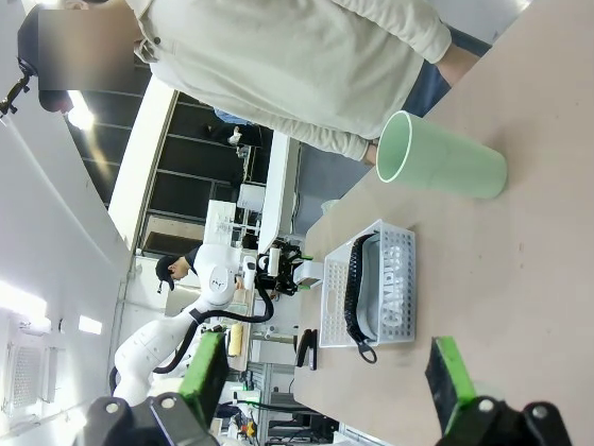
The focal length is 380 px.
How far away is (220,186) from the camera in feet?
20.087

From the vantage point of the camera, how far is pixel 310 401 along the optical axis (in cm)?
101.8

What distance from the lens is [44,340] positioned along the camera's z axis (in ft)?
8.713

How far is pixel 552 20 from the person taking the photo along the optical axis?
0.365m

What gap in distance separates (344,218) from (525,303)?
0.667 metres

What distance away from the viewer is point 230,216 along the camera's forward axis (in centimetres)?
551.6

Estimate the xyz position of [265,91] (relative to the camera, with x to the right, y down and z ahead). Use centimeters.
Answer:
(-6.6, -27.0, 75.8)

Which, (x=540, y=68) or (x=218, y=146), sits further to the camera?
(x=218, y=146)

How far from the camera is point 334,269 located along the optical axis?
2.896 ft

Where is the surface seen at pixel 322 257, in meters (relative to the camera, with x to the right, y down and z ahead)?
(0.077, 0.105, 1.161)

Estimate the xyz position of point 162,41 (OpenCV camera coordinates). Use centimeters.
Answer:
(-27.3, -36.4, 68.3)

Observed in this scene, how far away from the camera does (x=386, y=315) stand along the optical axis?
23.37 inches

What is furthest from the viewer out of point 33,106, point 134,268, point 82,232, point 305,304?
point 134,268

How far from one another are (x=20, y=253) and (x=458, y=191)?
3.085 m

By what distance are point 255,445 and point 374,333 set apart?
203.2cm

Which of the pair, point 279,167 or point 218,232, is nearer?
point 279,167

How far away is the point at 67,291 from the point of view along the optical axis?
3.301 metres

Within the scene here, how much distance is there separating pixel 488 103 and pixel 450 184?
0.169m

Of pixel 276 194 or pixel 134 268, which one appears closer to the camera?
pixel 276 194

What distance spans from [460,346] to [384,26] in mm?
534

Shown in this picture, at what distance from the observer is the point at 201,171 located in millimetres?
5980

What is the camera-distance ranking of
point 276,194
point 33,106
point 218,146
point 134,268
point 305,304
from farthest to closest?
point 218,146 > point 134,268 > point 33,106 > point 276,194 > point 305,304

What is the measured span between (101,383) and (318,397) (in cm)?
419.9
